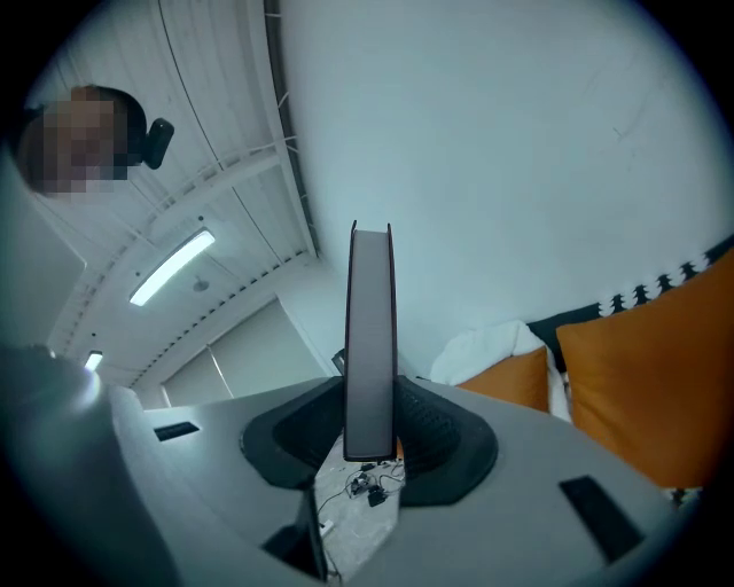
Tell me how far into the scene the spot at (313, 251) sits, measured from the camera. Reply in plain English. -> Approximately 2.85m.
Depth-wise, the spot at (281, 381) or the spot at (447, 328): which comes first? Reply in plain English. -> The spot at (447, 328) is closer.
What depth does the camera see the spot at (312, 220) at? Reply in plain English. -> Close to 2.28m.
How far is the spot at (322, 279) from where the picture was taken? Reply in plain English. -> Looks like 2.87m.
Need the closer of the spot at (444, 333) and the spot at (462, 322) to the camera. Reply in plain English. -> The spot at (462, 322), it seems.
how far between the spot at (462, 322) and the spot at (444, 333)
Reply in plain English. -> Best guess: 0.24m.
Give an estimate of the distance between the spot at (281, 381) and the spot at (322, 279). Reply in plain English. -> ~1.82m
